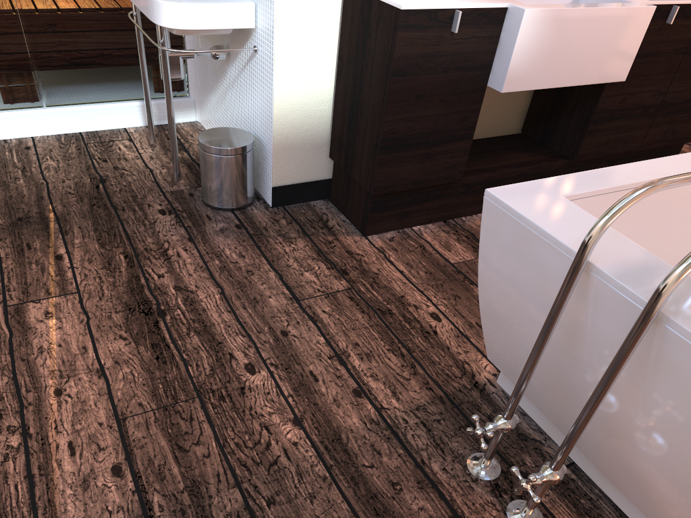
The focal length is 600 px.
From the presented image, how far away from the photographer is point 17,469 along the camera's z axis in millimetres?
1409

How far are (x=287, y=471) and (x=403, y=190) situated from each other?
1.22 meters

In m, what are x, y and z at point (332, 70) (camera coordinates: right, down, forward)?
(-0.05, -0.80, 2.24)

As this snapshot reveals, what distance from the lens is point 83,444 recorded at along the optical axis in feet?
4.85

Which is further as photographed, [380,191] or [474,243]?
[474,243]

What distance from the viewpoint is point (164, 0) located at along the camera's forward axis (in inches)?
79.9

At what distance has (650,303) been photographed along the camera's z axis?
943 millimetres

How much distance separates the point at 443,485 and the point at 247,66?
1.73 m

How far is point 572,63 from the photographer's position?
7.05ft

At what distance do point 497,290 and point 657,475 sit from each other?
502mm

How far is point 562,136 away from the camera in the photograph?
2.67 meters

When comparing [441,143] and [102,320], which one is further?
[441,143]

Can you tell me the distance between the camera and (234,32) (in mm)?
2391

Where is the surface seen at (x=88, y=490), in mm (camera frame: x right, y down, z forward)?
(-594, 481, 1383)

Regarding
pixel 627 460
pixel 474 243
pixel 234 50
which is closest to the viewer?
pixel 627 460

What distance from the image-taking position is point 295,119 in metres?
2.29

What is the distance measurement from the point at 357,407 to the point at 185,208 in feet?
4.01

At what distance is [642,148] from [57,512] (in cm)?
277

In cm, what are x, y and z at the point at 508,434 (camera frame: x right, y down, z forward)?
(44, 41, 162)

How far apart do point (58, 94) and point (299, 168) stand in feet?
4.25

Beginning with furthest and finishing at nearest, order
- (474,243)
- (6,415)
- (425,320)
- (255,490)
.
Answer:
(474,243)
(425,320)
(6,415)
(255,490)

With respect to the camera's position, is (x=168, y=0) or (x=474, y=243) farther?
(x=474, y=243)

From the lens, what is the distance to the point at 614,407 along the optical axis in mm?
1203
